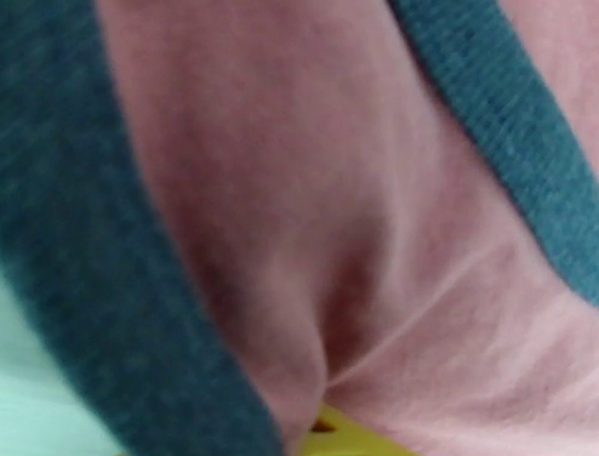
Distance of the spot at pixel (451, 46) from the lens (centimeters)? about 7.4 cm
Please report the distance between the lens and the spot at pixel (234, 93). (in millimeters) about 70 mm
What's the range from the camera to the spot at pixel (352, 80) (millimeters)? about 71 mm
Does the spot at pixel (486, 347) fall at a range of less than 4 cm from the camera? nope
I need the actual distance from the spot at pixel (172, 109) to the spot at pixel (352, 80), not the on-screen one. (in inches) about 1.0 in
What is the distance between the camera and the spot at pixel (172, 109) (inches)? about 2.8 in
